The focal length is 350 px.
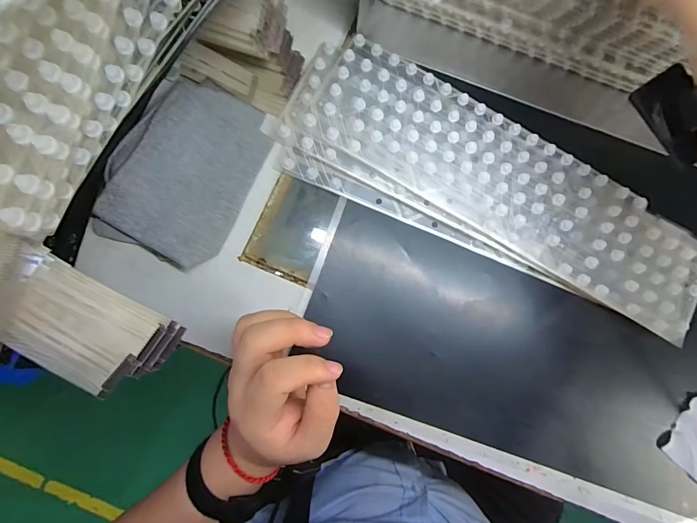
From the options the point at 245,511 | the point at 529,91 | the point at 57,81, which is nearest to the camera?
the point at 57,81

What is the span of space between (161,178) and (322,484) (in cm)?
38.0

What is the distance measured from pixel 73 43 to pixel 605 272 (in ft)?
1.433

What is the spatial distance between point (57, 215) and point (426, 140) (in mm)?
285

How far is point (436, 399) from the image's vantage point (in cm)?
29.9

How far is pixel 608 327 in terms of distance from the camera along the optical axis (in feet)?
1.086

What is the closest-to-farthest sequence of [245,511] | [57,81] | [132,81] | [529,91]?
[57,81], [132,81], [245,511], [529,91]

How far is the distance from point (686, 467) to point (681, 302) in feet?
0.487

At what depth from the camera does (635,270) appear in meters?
0.328

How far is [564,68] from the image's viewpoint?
1.182 feet

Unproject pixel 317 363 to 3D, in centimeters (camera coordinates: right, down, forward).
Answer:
(-1.8, 6.0, 20.4)

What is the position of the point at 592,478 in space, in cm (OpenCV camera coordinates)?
(21.7, 19.4, 31.0)

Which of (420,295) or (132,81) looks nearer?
(132,81)

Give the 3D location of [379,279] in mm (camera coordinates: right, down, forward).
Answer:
(28, 16, 312)

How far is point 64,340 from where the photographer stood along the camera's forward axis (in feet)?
0.717

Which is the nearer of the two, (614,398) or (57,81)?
(57,81)

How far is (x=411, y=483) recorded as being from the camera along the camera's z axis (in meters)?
0.400

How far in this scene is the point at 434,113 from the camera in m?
0.330

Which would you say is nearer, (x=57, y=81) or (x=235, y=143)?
(x=57, y=81)

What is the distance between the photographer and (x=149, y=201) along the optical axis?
0.299m

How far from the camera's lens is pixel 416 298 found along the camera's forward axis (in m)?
0.312

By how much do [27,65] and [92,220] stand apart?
0.452ft

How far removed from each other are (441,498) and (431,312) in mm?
241
